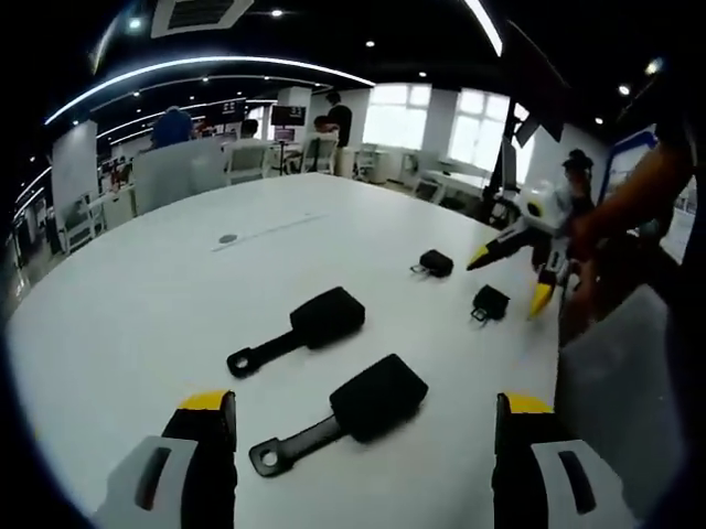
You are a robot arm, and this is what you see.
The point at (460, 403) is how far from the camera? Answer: The depth of the point at (460, 403) is 19.1 centimeters.
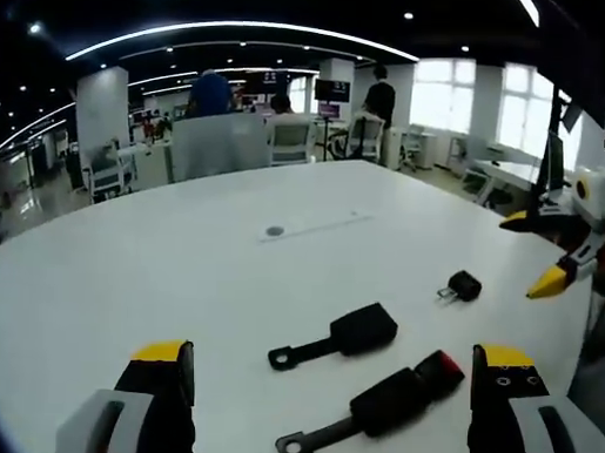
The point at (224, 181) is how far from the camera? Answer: The depth of the point at (224, 181) is 90.8 centimeters.
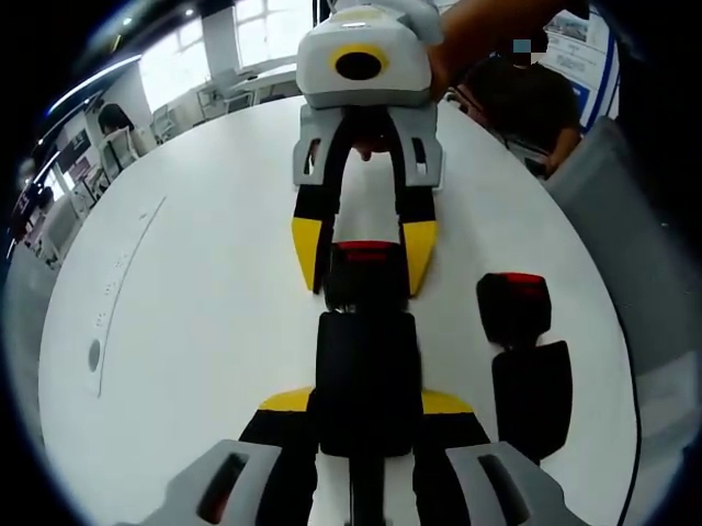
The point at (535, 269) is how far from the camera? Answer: The depth of the point at (535, 269) is 16.7 centimeters.
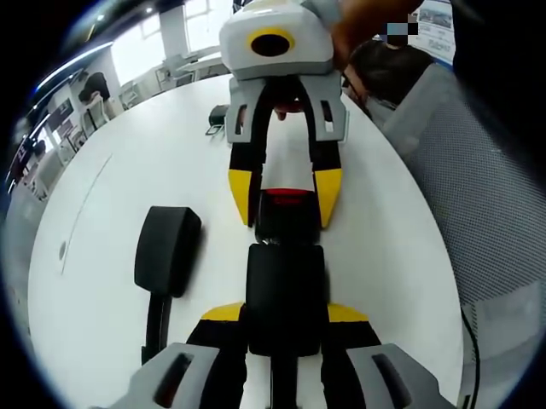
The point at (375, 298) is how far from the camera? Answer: The depth of the point at (375, 298) is 12.1 centimeters.
